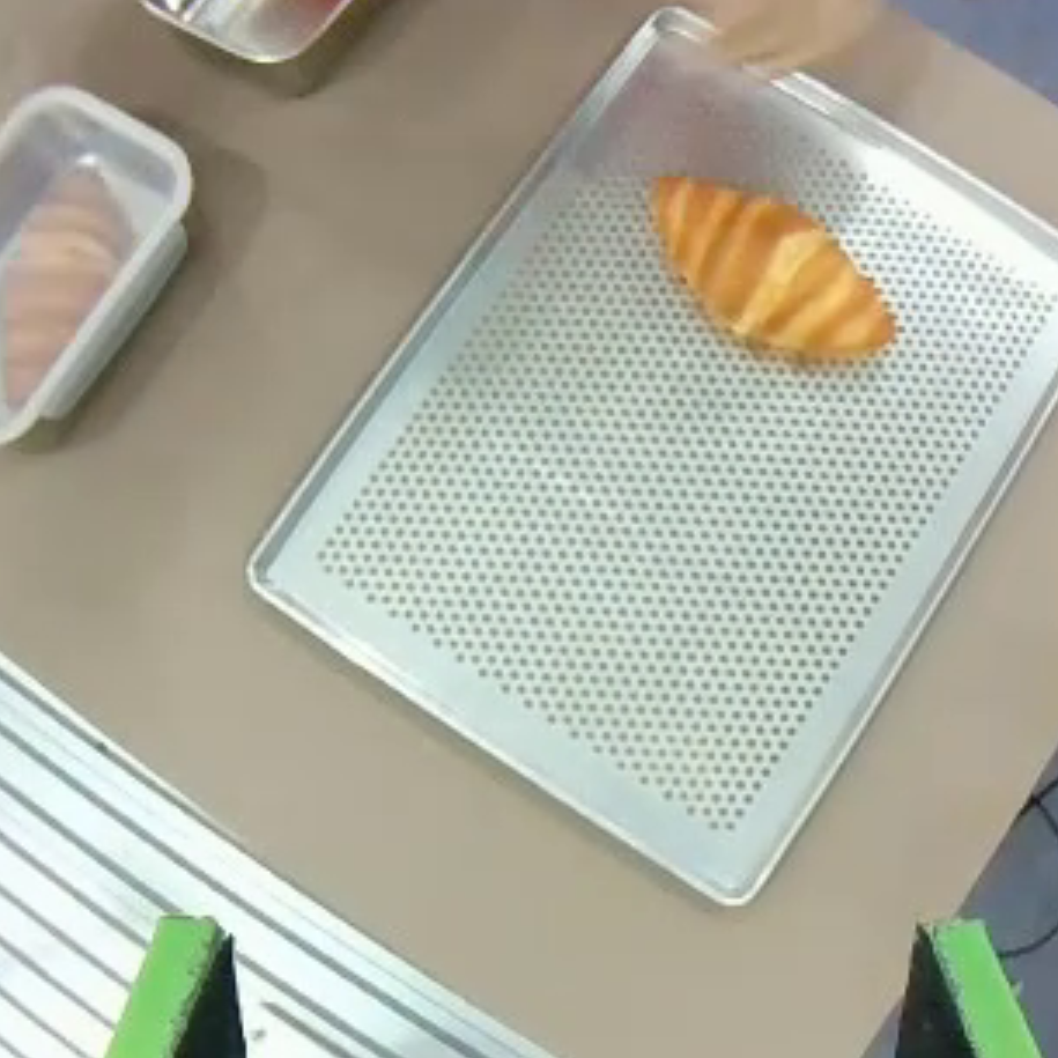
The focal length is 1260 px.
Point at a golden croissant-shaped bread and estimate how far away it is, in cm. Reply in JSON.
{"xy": [757, 261], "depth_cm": 61.3}
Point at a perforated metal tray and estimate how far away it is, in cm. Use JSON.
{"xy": [640, 549], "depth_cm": 64.0}
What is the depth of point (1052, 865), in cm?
150.2
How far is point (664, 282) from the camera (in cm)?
66.0
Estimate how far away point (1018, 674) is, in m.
0.63
